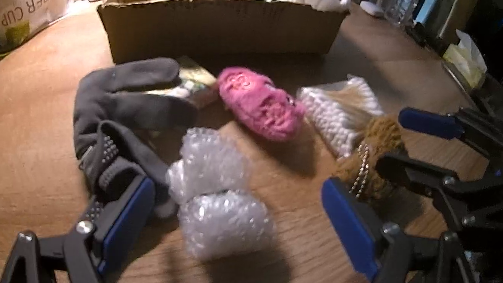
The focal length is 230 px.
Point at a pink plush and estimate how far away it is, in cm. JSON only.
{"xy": [257, 107], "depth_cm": 16.4}
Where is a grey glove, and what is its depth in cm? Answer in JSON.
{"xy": [115, 115], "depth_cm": 14.4}
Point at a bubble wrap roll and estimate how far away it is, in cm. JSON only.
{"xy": [218, 195], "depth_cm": 11.0}
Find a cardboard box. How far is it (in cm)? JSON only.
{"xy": [222, 31], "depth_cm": 21.0}
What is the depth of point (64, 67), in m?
0.195
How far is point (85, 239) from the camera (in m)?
0.060
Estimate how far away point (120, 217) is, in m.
0.076
